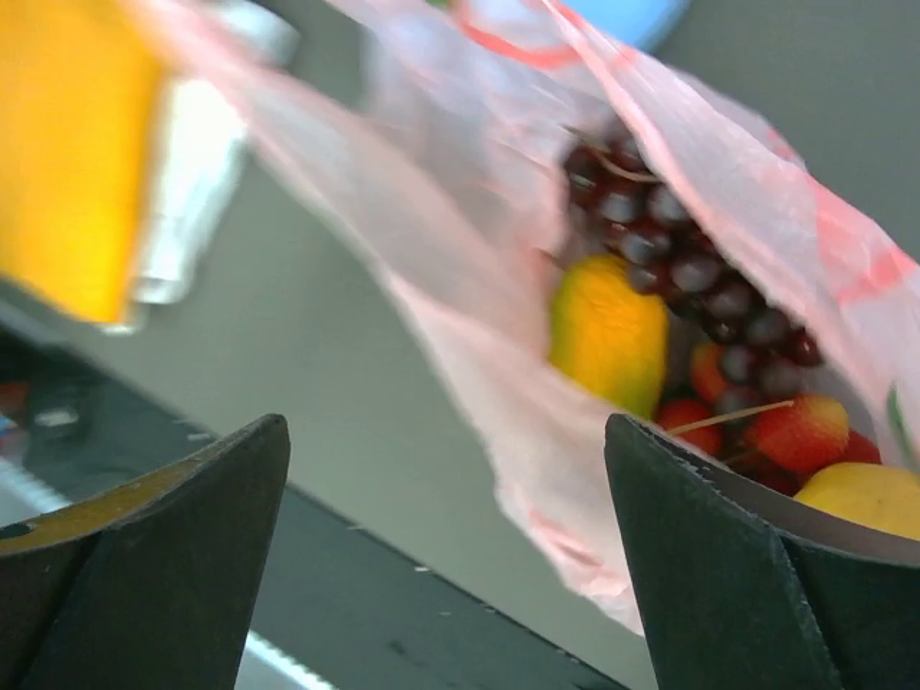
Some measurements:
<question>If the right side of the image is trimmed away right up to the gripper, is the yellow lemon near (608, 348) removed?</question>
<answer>yes</answer>
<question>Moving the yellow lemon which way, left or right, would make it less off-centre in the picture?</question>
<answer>left</answer>
